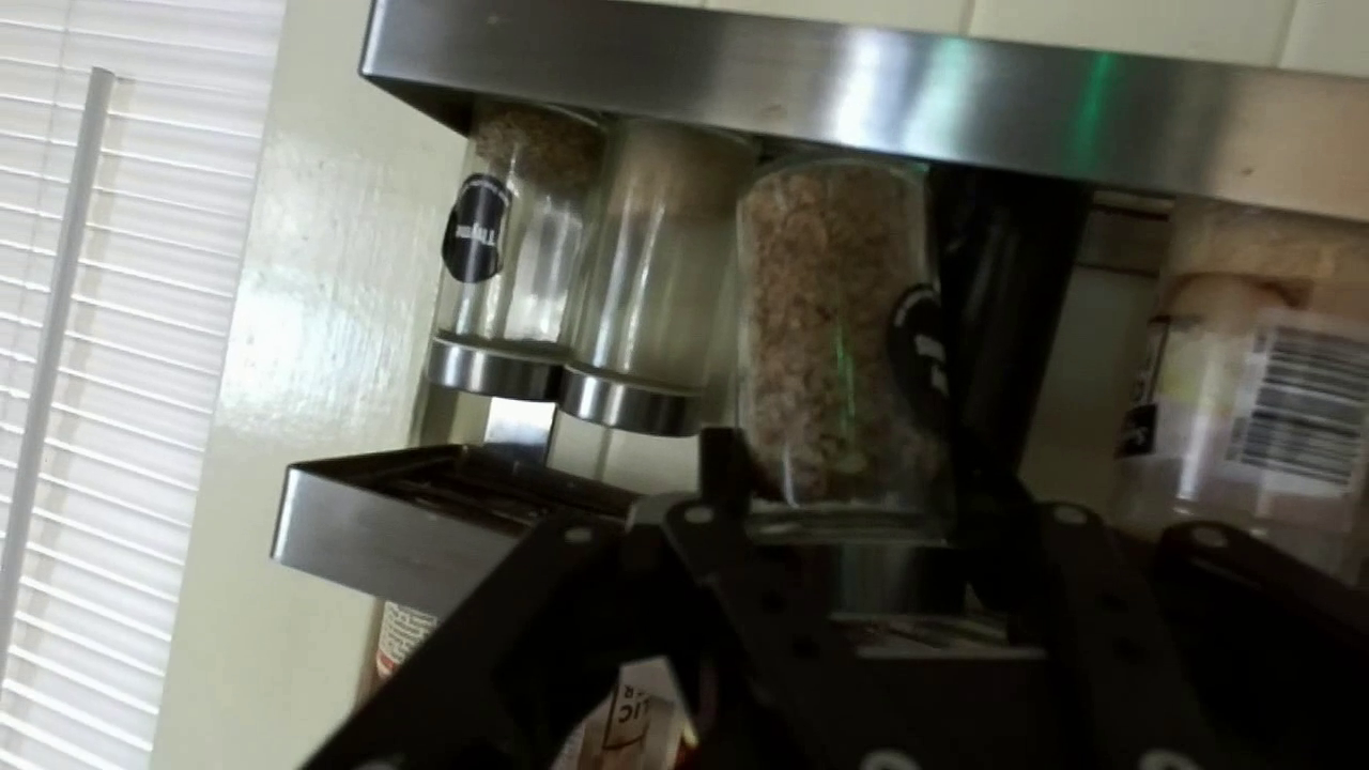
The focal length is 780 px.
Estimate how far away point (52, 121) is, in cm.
45.8
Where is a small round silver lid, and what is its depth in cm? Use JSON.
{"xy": [620, 404], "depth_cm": 22.2}
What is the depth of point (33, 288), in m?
0.462
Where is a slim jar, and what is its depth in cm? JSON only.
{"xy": [535, 151], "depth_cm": 23.2}
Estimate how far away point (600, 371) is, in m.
0.227
